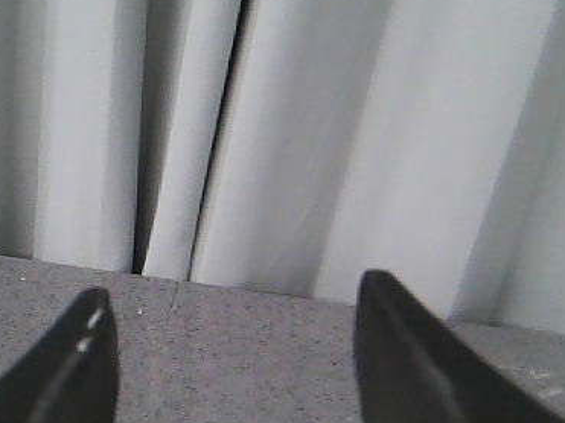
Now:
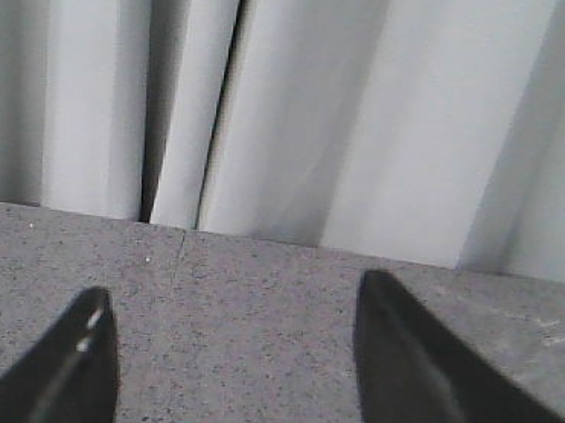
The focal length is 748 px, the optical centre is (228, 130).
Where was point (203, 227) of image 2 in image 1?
[196, 278]
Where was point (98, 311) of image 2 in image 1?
on the gripper
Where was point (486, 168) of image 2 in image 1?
[477, 217]
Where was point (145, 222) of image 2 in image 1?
[137, 274]
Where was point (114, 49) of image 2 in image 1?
[108, 102]
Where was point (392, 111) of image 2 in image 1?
[382, 161]
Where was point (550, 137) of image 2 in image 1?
[539, 187]
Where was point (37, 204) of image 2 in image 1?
[29, 256]
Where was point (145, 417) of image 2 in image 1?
out of view
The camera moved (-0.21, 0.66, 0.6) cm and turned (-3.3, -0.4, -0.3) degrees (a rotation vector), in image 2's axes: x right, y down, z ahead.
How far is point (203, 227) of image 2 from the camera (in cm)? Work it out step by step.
Same point in image 1: (196, 278)
Lens distortion: small
With the camera's turn undone = (196, 278) rotated by (3.3, 0.4, 0.3) degrees = (201, 233)
Parallax in y = 233 - 227 = 6 px, too small to triangulate
Estimated depth: about 67.5 cm
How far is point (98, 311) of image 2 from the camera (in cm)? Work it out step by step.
Same point in image 1: it moves with the camera, so can't triangulate
Estimated depth: about 10.1 cm
